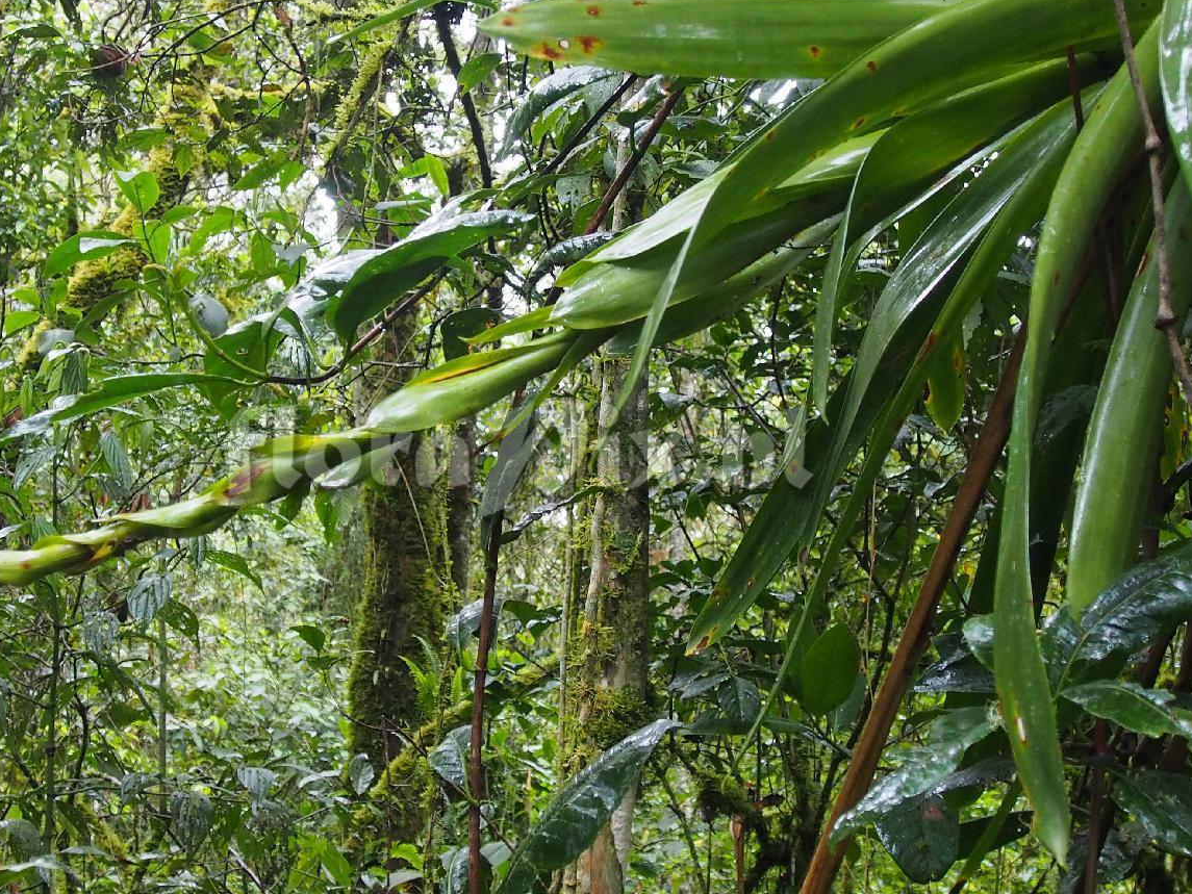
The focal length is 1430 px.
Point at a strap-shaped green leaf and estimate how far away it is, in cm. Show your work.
Location: (1012, 563)
Edges: (1043, 844), (1149, 32)
Size in pixels = √((1149 − 1043)² + (844 − 32)²) = 819 px
True size ≈ 45.2 cm
Distance = focal length × true size ÷ size in pixels = 1430 × 45.2 ÷ 819 = 78.9 cm
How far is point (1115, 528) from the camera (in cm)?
81.9
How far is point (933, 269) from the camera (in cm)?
94.6
